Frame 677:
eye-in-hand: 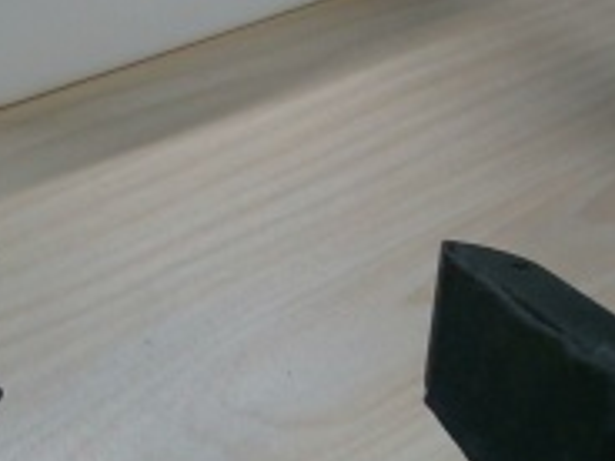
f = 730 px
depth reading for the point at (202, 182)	9.2in.
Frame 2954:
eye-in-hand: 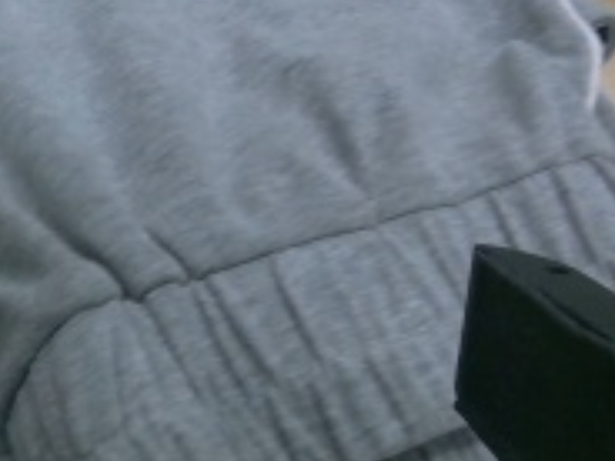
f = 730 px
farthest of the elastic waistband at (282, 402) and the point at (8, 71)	The point at (8, 71).
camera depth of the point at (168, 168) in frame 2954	5.8in.
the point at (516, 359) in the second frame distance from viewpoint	3.4in.
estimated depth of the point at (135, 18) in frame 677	9.1in.
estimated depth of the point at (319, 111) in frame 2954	6.7in.
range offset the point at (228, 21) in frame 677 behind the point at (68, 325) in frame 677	3.2in.
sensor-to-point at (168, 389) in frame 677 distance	7.4in.
